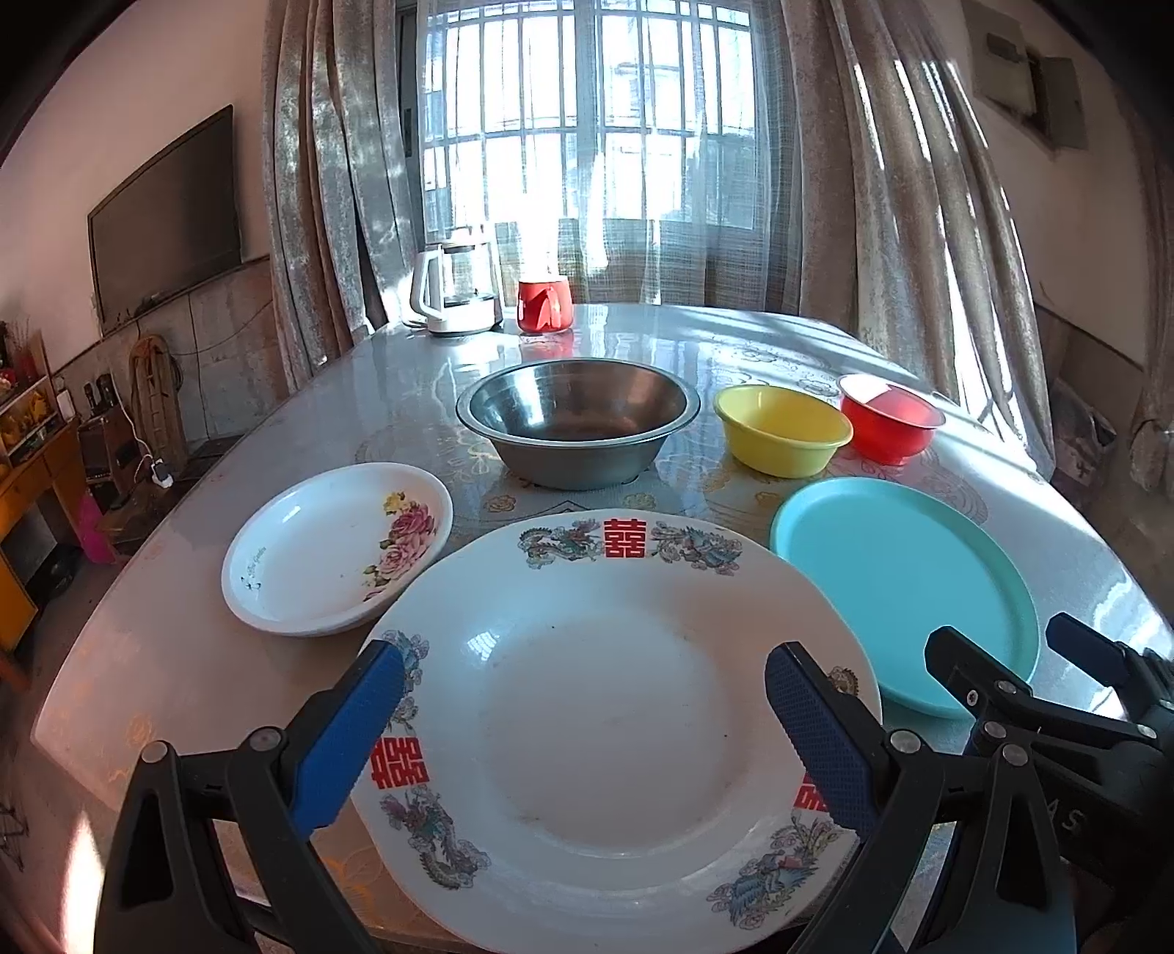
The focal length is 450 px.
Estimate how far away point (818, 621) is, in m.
0.170
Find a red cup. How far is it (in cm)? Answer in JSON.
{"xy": [544, 305], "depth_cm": 63.2}
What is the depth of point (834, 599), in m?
0.218
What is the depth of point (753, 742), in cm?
15.2
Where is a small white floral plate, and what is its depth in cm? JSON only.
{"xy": [331, 558], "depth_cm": 24.8}
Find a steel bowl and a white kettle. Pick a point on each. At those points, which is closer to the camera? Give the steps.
Steel bowl: at (577, 426), depth ≈ 38.3 cm
White kettle: at (456, 294), depth ≈ 69.3 cm
Comparison: 38.3 < 69.3
Closer: steel bowl
